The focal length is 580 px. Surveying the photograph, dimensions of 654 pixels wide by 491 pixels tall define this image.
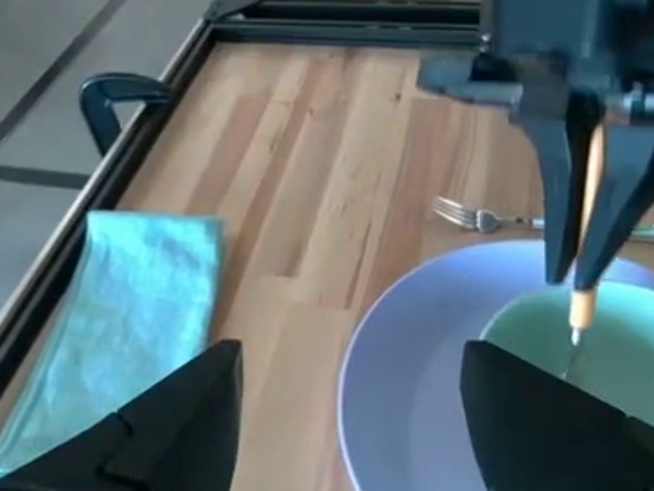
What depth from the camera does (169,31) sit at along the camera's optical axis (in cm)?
252.8

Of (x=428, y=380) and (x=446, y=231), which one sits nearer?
(x=428, y=380)

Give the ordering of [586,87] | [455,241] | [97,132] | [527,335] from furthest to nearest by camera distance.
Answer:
[97,132], [455,241], [527,335], [586,87]

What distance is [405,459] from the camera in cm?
34.2

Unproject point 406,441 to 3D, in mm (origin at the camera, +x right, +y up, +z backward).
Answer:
(48, -119, -350)

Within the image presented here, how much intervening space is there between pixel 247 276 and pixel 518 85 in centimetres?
27.3

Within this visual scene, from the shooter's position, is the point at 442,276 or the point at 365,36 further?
the point at 365,36

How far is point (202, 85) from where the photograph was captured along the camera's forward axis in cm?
64.8

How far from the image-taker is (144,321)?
0.433 m

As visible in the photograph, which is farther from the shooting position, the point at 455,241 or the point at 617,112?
the point at 455,241

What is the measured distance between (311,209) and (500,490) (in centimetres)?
42.3

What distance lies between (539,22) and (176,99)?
1.553 ft

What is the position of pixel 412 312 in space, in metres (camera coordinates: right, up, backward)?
(0.057, -0.045, -0.393)

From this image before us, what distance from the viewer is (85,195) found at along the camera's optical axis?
522 mm

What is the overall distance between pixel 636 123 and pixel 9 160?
2232mm

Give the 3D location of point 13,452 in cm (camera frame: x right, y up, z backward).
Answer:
(-20.2, -13.3, -36.2)

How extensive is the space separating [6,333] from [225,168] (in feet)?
0.776

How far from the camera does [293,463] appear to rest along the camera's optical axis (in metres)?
0.359

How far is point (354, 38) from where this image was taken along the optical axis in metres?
0.667

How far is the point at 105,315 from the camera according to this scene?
439 mm

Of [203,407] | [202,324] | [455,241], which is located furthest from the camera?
[455,241]

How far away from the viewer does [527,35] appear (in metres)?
0.236

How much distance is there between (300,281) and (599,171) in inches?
9.98
